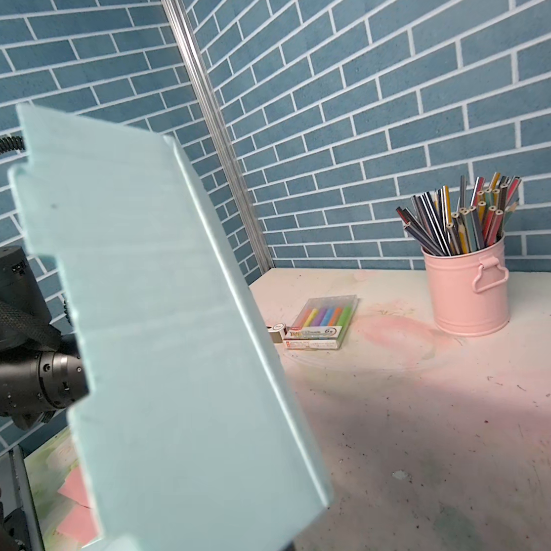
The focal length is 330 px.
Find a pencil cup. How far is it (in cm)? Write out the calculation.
Position in the image: (465, 278)
Endpoints: (464, 254), (478, 336)
Apparent span = sqrt((478 - 464)^2 + (336 - 254)^2) = 83 px
Physical span: about 11.4 cm
Depth = focal length * physical span / apparent span = 330 * 11.4 / 83 = 45.3 cm
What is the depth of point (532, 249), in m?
0.544
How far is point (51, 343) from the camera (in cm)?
26.3
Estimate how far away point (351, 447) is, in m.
0.385
